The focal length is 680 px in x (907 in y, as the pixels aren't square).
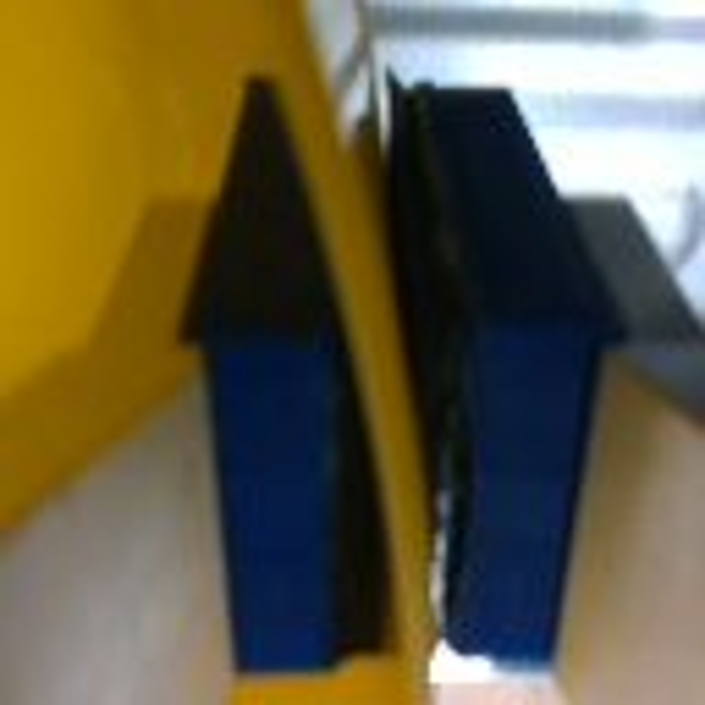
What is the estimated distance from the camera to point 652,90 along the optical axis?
232 millimetres

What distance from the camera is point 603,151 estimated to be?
237mm

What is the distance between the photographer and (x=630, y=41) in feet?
0.743

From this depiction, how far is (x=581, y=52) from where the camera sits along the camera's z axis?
0.227m

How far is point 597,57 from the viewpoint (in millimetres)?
228

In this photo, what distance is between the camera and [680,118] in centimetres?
23.6

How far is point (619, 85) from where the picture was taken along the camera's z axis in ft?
0.758
